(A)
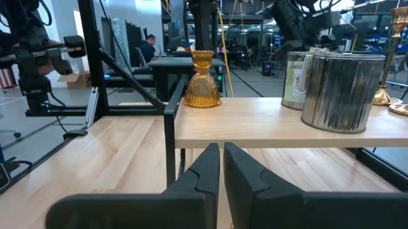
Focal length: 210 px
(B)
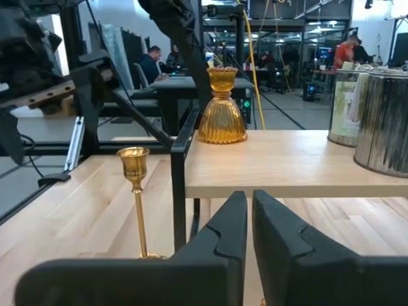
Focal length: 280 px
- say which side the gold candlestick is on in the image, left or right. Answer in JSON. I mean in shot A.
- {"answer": "right"}
